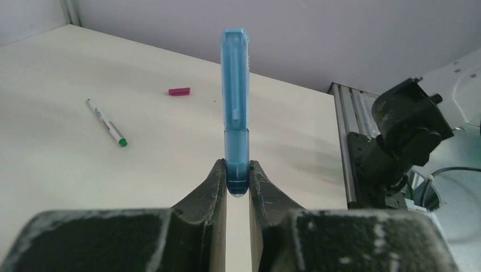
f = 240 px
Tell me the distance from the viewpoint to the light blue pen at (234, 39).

about 0.101 metres

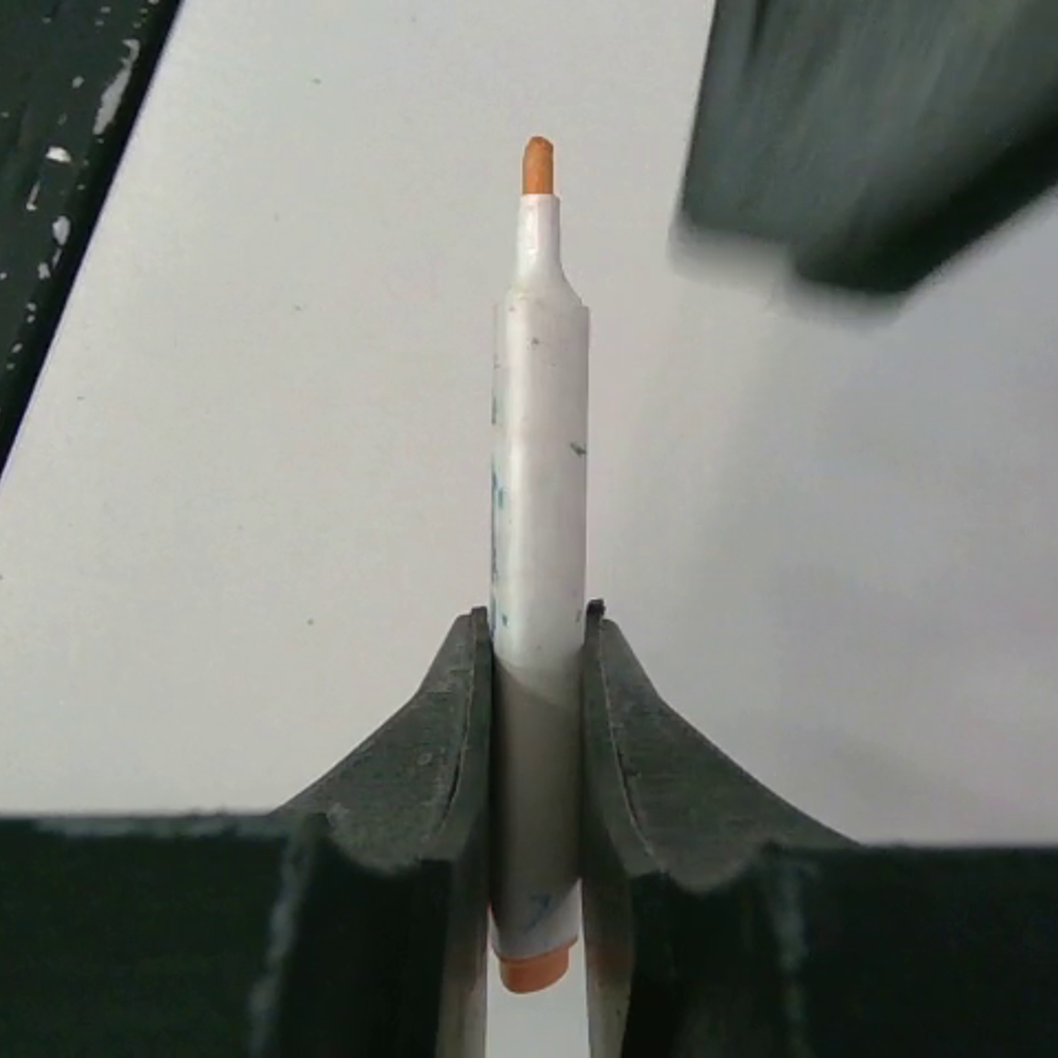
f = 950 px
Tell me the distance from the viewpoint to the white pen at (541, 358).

about 0.118 metres

